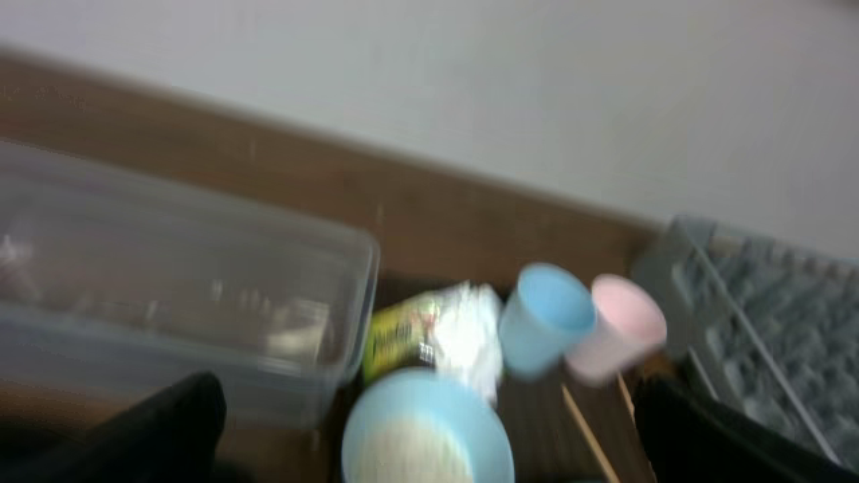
answer left or right: which way must the pink cup at (627,337) move to be horizontally centred in the image? left
Hey, is the light-blue cup at (550,310) at most 70 centimetres away from the gripper's fingertips if you measure in a straight line? yes
